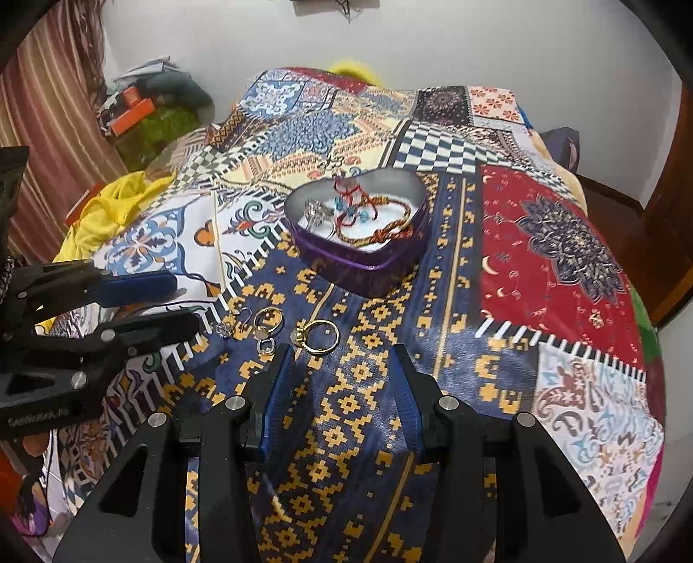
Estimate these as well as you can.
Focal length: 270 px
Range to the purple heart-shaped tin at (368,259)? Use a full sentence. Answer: The distance between the lens and the purple heart-shaped tin at (368,259) is 13.6cm.
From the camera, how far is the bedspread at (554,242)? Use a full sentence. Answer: The depth of the bedspread at (554,242) is 15.1cm.
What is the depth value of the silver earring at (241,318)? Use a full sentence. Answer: The z-distance from the camera to the silver earring at (241,318) is 15.8cm.
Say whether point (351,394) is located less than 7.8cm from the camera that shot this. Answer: no
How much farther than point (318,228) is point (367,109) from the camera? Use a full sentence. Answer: The range offset of point (367,109) beyond point (318,228) is 15.5cm.
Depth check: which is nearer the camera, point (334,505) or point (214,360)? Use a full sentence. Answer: Between point (334,505) and point (214,360), the one closer to the camera is point (334,505).
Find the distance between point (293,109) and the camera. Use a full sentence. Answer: Point (293,109) lies at roughly 48.0cm from the camera.
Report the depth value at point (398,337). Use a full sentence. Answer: The distance from the camera to point (398,337) comes out to 13.3cm.
